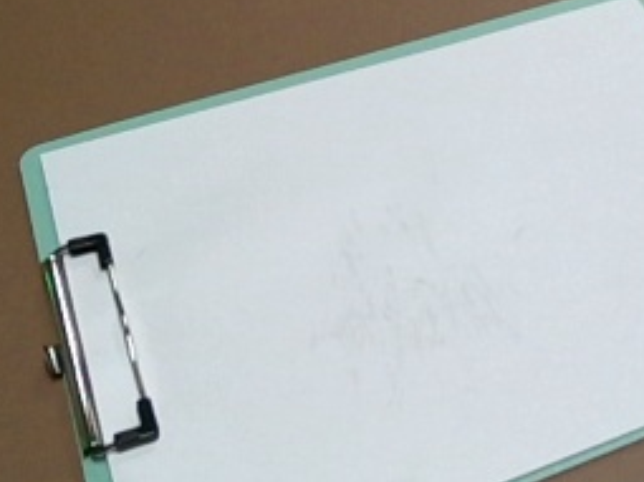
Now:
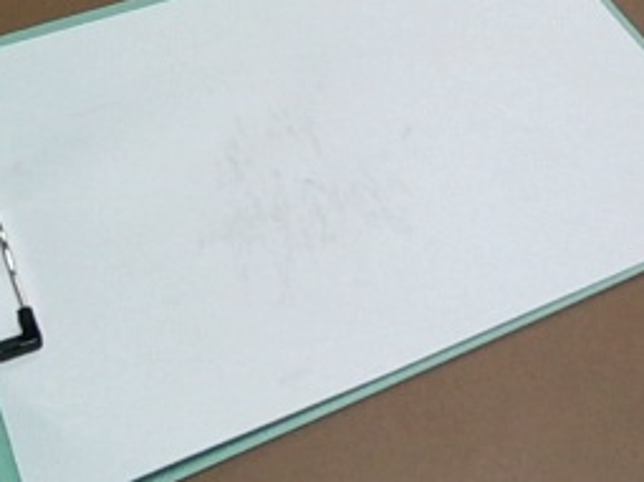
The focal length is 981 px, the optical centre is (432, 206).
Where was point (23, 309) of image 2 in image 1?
[143, 400]
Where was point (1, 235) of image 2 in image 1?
[124, 323]
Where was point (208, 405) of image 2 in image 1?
out of view
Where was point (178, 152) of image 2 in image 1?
[294, 244]
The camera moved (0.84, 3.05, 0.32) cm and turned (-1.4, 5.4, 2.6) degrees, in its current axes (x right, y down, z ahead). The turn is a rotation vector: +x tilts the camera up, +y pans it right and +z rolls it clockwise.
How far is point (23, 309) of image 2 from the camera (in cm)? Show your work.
In image 1: (143, 400)
Lens distortion: small
Without the rotation = (143, 400) rotated by (1.4, -5.4, -2.6) degrees = (50, 396)
Parallax in y = 396 - 309 = 87 px
Pixels from centre = 396 - 206 = 190 px
Depth = (focal length × move down - pixels from centre × move ahead) / parallax = (981 × 3.05 - 190 × 0.32) / 87 = (2992.05 - 60.8) / 87 = 2931.25 / 87 = 33.7 cm
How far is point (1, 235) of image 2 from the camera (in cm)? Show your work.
In image 1: (124, 323)
Lens distortion: small
Without the rotation = (124, 323) rotated by (1.4, -5.4, -2.6) degrees = (25, 319)
Parallax in y = 319 - 235 = 84 px
Pixels from centre = 319 - 206 = 113 px
Depth = (focal length × move down - pixels from centre × move ahead) / parallax = (981 × 3.05 - 113 × 0.32) / 84 = (2992.05 - 36.16) / 84 = 2955.89 / 84 = 35.2 cm
